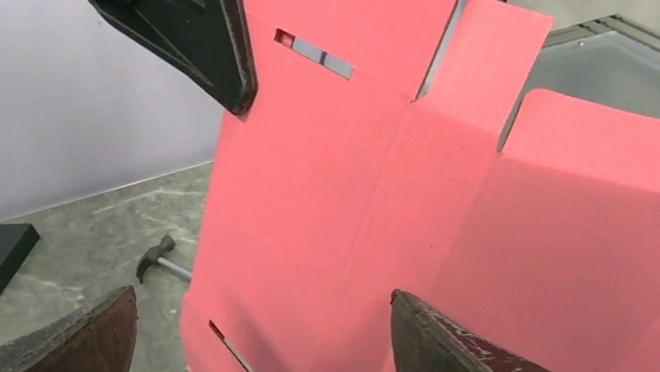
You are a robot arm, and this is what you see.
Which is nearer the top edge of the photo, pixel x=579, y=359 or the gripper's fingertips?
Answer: the gripper's fingertips
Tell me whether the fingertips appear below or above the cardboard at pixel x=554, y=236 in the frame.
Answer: below
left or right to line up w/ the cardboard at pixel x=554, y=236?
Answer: right
